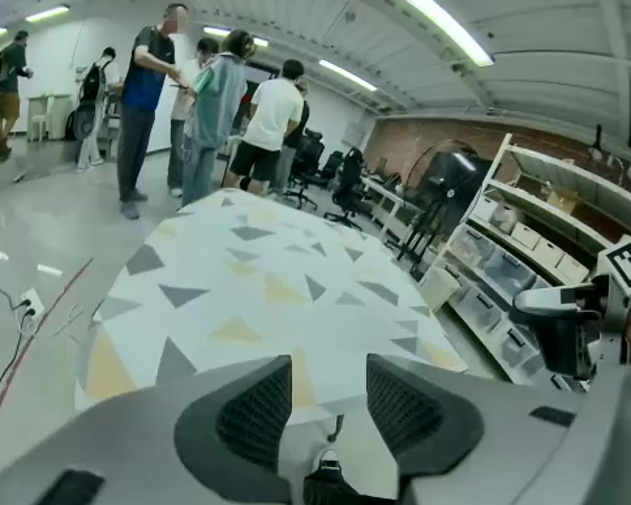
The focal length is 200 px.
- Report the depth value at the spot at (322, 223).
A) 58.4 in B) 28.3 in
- B) 28.3 in
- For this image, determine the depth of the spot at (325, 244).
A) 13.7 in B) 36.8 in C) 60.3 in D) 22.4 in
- D) 22.4 in
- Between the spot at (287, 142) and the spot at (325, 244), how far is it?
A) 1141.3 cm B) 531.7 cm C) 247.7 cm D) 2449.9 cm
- C) 247.7 cm
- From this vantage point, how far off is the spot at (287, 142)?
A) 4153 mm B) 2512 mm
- B) 2512 mm
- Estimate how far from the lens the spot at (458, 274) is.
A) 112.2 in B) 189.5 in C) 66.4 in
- C) 66.4 in
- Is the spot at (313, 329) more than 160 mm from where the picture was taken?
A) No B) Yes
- B) Yes
